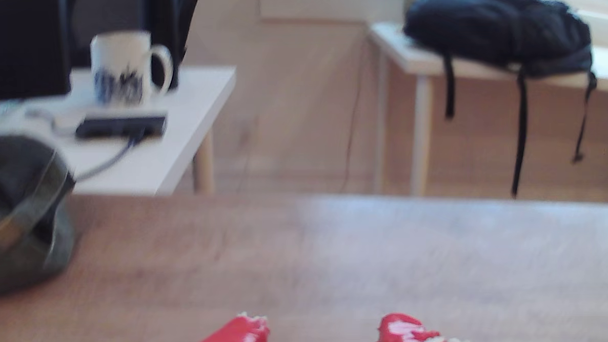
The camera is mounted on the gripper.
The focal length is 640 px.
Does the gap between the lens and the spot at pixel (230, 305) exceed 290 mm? yes
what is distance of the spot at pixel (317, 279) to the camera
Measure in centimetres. The spot at pixel (317, 279) sits 44.6 cm from the camera.
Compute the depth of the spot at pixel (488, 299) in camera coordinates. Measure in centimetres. From the lens, the spot at pixel (488, 299) is about 42.5 cm away.
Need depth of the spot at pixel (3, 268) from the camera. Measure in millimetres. The spot at pixel (3, 268) has a depth from the camera of 390 mm.
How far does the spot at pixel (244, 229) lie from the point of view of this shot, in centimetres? From the lens, the spot at pixel (244, 229) is about 50.9 cm away.
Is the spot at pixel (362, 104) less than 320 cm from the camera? yes
